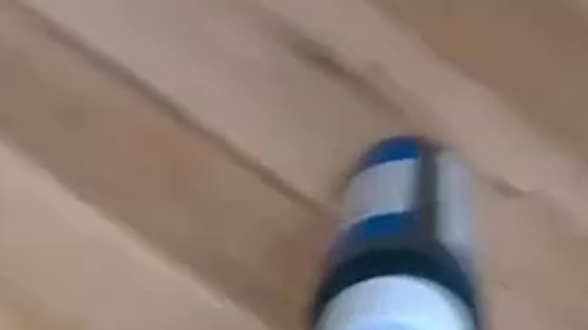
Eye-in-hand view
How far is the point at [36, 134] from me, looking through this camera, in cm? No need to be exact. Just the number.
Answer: 22
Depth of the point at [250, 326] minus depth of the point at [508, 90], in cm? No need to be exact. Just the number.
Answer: 3
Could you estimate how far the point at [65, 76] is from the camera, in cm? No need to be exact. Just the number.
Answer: 21
